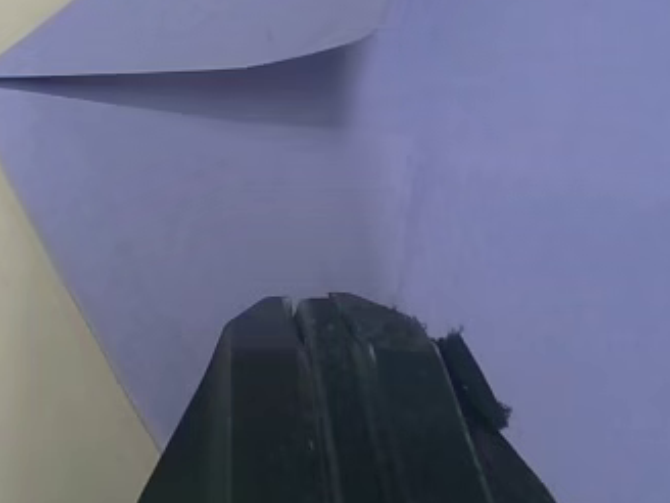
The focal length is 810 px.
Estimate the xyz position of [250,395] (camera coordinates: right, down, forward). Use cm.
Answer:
(-0.7, 1.2, 6.6)

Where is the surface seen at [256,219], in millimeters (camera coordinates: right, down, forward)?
(-10, -4, 105)

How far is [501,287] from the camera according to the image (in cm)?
10.4

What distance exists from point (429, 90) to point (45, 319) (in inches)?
2.43

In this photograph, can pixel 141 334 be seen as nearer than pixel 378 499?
No

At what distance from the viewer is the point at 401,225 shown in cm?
10.7

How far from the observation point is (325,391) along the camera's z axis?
0.067 metres

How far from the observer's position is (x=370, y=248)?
0.105 m

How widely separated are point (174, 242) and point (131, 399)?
0.021 metres

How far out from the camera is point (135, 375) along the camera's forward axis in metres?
0.097

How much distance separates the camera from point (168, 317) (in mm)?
100

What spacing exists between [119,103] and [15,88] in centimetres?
1.6

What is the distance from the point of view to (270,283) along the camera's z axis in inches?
4.01

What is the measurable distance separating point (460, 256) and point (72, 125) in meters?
0.056

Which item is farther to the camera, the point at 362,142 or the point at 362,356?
the point at 362,142

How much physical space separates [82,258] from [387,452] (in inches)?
2.27

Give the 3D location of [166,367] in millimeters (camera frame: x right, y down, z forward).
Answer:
(-21, 14, 97)

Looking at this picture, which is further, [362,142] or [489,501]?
[362,142]

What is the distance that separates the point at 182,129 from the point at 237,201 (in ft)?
0.047

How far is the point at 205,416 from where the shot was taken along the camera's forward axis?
68mm

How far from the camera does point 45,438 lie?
98 mm
